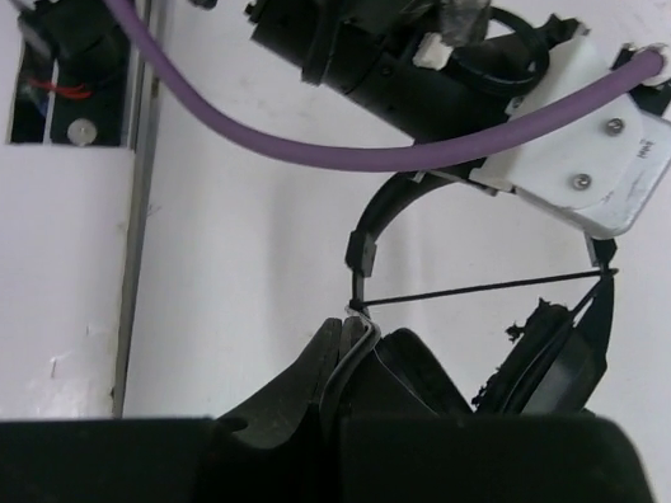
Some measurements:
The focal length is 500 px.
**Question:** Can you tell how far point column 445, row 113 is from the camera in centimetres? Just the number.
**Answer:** 21.0

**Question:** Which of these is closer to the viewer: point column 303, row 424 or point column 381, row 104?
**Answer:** point column 303, row 424

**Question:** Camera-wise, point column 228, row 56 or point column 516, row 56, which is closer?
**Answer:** point column 516, row 56

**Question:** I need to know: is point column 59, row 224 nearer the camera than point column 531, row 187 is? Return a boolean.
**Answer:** False

